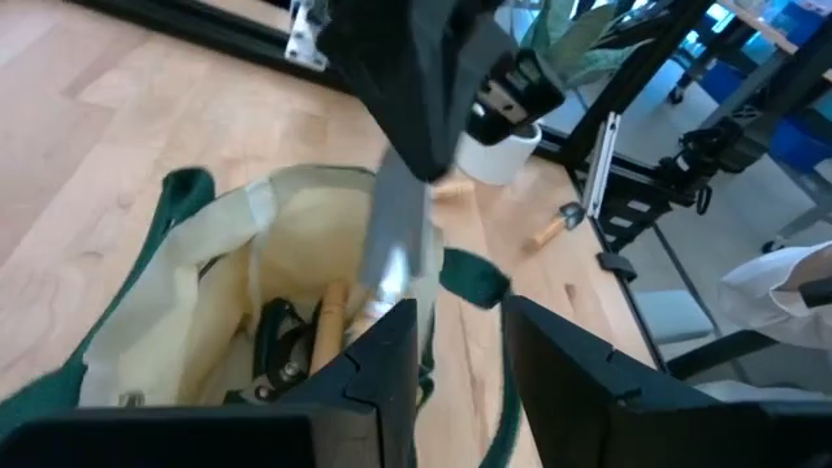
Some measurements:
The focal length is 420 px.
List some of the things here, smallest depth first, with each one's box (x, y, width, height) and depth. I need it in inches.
wooden tool handle: [309, 281, 41, 95]; 10.4 in
black pruning shears: [224, 298, 91, 106]; 10.9 in
wooden tool handle: [526, 214, 41, 36]; 19.4 in
wooden handle garden tool: [526, 202, 59, 49]; 21.9 in
blue plastic bin: [770, 118, 62, 55]; 114.6 in
blue plastic bin: [699, 61, 46, 42]; 125.1 in

